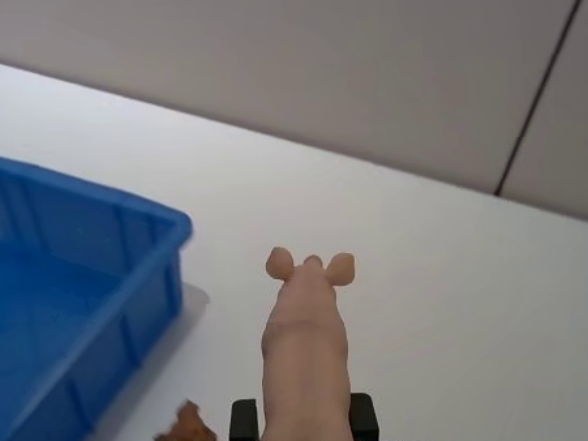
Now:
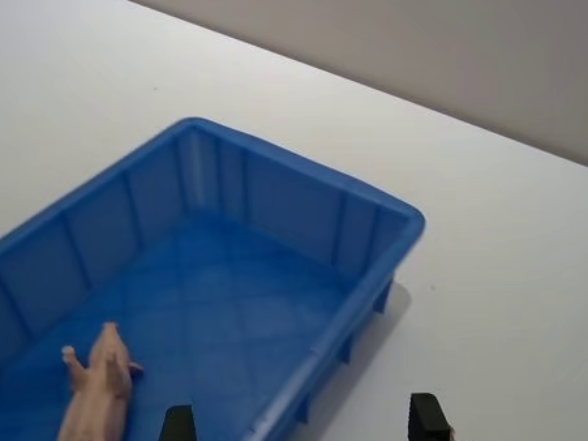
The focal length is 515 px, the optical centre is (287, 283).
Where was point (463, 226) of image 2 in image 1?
[263, 228]
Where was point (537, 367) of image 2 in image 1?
hidden
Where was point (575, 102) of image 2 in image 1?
[356, 107]
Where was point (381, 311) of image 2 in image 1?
[176, 314]
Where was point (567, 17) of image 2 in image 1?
[330, 34]
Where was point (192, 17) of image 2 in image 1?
[4, 60]
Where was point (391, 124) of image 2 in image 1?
[200, 143]
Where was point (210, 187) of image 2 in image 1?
[2, 219]
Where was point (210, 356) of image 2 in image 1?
out of view
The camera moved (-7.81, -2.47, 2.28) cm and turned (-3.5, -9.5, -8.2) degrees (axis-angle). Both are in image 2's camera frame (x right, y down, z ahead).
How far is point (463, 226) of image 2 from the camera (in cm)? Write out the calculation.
Same point in image 1: (263, 228)
Lens distortion: small
Corrected for the turn = (263, 228) rotated by (3.5, 9.5, 8.2) degrees = (359, 199)
Shift in x = 359 − 463 = -104 px
Pixels from centre = 359 − 287 = 72 px
Depth = (focal length × move right − pixels from centre × move ahead) / shift = (515 × (-7.81) − 72 × 2.28) / (-104) = (-4022.15 − 164.16) / (-104) = -4186.31 / (-104) = 40.3 cm
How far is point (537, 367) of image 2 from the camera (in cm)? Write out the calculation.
Same point in image 1: hidden, so can't triangulate
Estimated depth ≈ 31.7 cm
